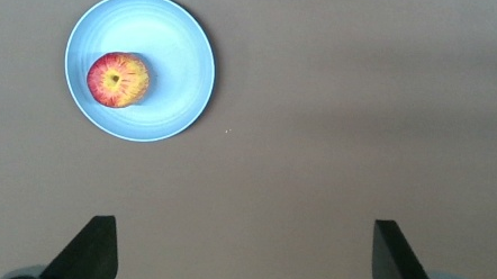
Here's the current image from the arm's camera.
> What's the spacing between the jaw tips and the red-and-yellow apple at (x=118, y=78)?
0.424 m
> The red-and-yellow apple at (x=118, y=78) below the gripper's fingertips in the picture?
no
